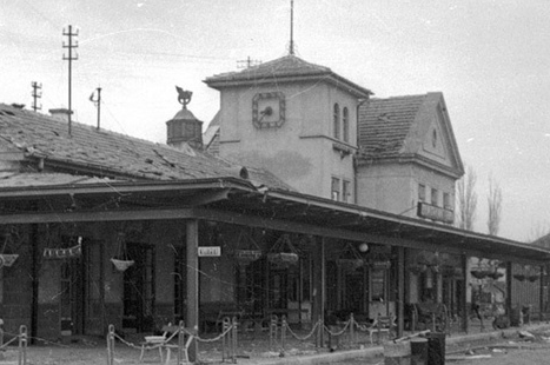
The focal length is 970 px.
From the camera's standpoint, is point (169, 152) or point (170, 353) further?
point (169, 152)

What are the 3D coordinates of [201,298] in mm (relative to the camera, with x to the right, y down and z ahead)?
(-2082, 3305, 27363)

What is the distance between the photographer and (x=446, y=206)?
49.1m

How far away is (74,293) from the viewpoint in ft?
80.7

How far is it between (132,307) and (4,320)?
4.20 metres

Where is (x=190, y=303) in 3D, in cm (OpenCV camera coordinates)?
(-177, 252, 2003)

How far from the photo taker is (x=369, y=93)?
43492 millimetres

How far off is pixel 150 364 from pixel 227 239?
1070 cm

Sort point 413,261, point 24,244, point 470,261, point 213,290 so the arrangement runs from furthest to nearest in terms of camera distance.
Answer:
point 470,261
point 413,261
point 213,290
point 24,244

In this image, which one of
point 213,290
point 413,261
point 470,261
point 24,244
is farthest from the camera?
point 470,261

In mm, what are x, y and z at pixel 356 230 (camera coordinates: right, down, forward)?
(2423, 1428, 28842)

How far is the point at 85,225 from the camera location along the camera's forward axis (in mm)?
24111

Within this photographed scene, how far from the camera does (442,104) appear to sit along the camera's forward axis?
48225 millimetres

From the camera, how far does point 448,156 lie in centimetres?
4939

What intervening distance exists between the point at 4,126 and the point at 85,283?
4.69m

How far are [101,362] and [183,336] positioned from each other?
5.72ft

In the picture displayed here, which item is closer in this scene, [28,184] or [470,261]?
[28,184]

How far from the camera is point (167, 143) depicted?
4542 cm

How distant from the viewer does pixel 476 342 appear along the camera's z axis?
106 ft

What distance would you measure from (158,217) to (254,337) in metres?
7.22

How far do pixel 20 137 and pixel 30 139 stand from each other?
293mm

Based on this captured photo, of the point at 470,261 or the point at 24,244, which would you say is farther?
the point at 470,261

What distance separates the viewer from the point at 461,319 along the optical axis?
38.7 m
